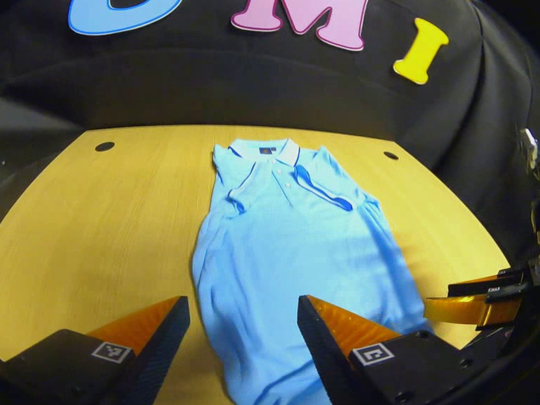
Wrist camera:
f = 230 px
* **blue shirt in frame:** Yep
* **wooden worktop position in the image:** (92, 224)
